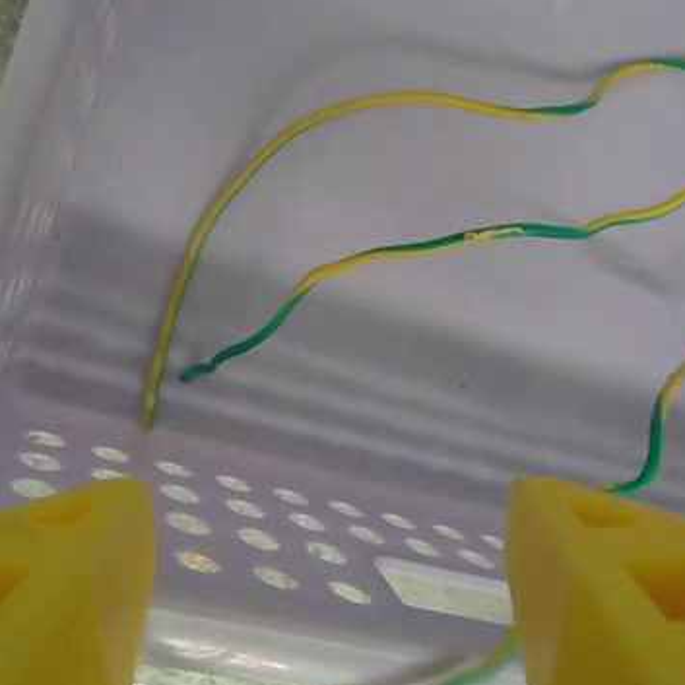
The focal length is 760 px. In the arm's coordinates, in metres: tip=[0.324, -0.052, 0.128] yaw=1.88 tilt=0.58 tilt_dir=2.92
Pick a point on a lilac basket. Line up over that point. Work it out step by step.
Lilac basket: pixel (47, 233)
Going straight down, the gripper lands at: (194, 386)
Gap right in the picture ≈ -0.037 m
Gap up in the picture ≈ 0.040 m
Picture right, in the arm's axes = (cos(yaw), sin(yaw)) = (cos(1.88), sin(1.88)) = (-0.304, 0.953)
Picture up, in the arm's axes = (-sin(yaw), cos(yaw)) = (-0.953, -0.304)
Move = gap right × picture right + gap up × picture up = -0.037 × (-0.304, 0.953) + 0.040 × (-0.953, -0.304) = (-0.027, -0.047) m
Target = tip + move = (0.324, -0.052) + (-0.027, -0.047) = (0.297, -0.099) m
Distance to move = √((-0.027)² + (-0.047)²) = 0.054 m
Lined up before moving (within 0.02 m)? 0.054 ≥ 0.02, so no
